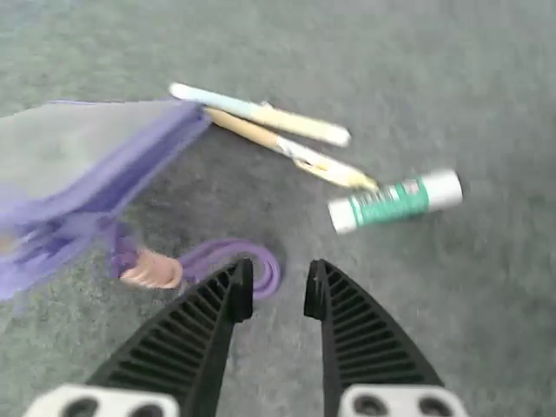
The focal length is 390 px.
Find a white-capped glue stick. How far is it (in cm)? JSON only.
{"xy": [433, 191], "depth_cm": 24.6}
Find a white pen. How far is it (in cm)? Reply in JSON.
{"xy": [321, 130], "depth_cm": 27.7}
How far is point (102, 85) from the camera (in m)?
0.324
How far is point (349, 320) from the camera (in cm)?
10.1
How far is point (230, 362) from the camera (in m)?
0.248
